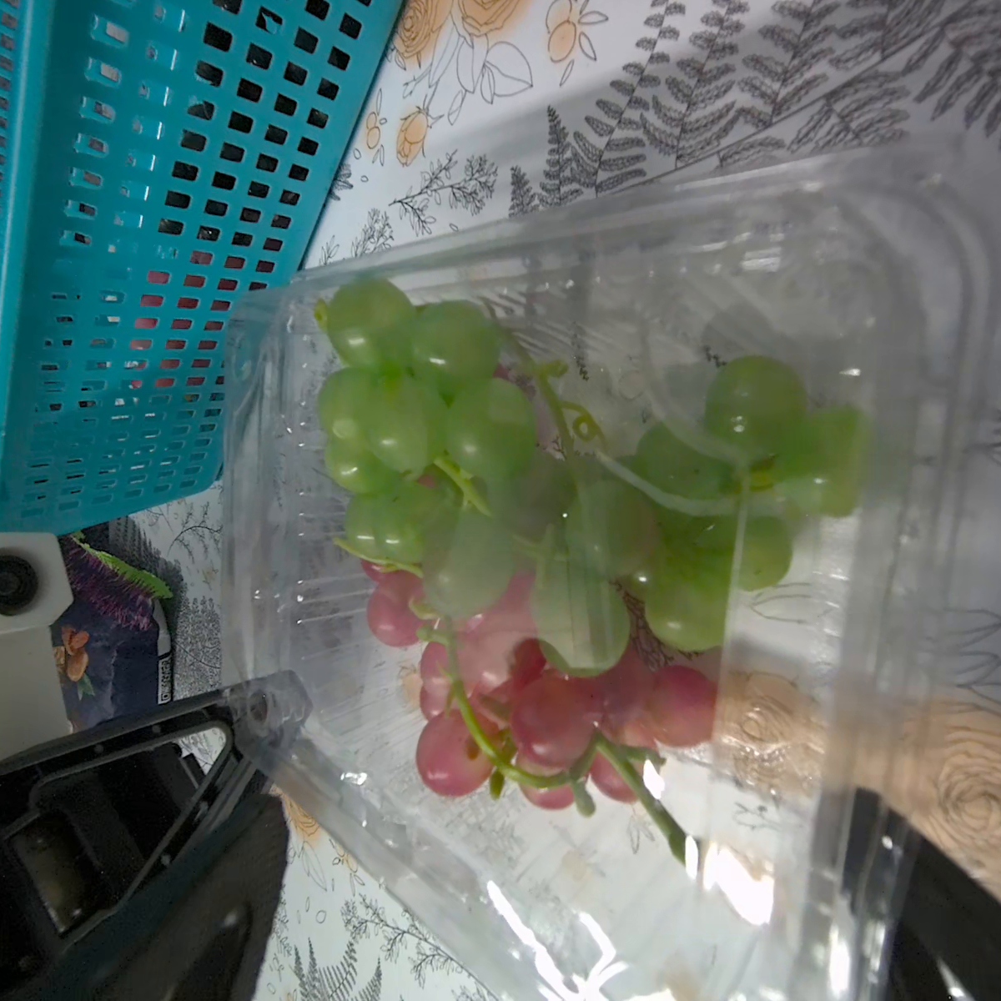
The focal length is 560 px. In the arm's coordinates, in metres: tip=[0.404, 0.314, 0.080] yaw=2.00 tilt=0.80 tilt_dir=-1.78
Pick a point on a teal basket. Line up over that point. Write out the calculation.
Teal basket: at (187, 116)
Going straight down, the gripper lands at: (691, 728)
Offset right in the picture: about -0.155 m
Offset up in the picture: about 0.168 m
Picture right, in the arm's axes = (cos(yaw), sin(yaw)) = (cos(2.00), sin(2.00)) = (-0.416, 0.909)
Picture up, in the arm's axes = (-sin(yaw), cos(yaw)) = (-0.909, -0.416)
Move = offset right * picture right + offset up * picture up = -0.155 * (-0.416, 0.909) + 0.168 * (-0.909, -0.416) = (-0.088, -0.211) m
Goal = tip + move = (0.404, 0.314) + (-0.088, -0.211) = (0.316, 0.103) m
Distance to move = sqrt((-0.088)^2 + (-0.211)^2) = 0.229 m
Lined up already (within 0.02 m)? 0.229 >= 0.02, so no
